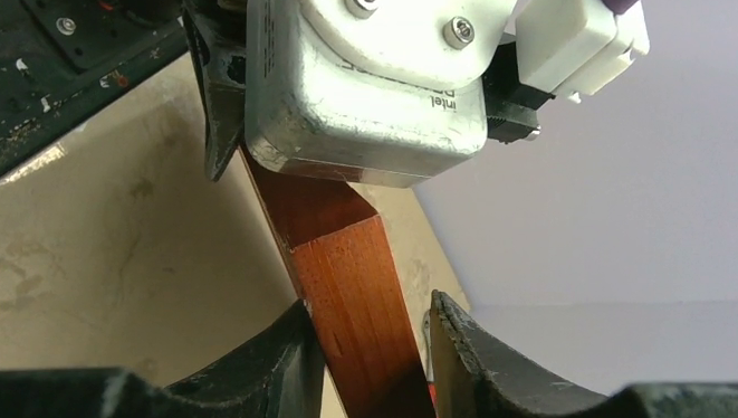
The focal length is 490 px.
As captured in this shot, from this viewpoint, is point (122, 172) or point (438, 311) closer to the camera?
point (438, 311)

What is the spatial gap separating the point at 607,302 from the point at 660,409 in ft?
3.171

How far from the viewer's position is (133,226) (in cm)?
42.9

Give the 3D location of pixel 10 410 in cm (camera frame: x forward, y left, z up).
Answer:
(3.3, 2.4, -1.3)

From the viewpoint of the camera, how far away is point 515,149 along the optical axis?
0.753 m

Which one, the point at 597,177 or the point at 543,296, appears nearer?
the point at 597,177

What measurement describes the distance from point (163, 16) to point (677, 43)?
1.892ft

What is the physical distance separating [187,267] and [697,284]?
0.796 meters

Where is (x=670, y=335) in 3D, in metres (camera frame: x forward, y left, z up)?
(0.779, -0.503, -0.211)

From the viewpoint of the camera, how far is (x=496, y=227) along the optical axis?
0.867 meters

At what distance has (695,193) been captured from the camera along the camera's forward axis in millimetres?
688

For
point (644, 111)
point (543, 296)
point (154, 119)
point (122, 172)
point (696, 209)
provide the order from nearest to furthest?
point (122, 172) < point (154, 119) < point (644, 111) < point (696, 209) < point (543, 296)

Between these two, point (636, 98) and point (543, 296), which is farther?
point (543, 296)

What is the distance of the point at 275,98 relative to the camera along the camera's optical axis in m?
0.081

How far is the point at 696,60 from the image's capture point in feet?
1.896

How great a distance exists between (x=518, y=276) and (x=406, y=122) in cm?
89.8

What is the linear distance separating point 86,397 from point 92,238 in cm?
41.8

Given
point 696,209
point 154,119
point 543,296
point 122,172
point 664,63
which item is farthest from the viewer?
point 543,296

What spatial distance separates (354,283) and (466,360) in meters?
0.027

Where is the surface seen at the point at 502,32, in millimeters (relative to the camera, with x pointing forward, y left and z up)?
(98, -27, 36)

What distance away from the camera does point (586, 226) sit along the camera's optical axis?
2.602ft

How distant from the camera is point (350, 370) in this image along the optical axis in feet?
0.350

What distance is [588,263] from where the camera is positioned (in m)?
0.841
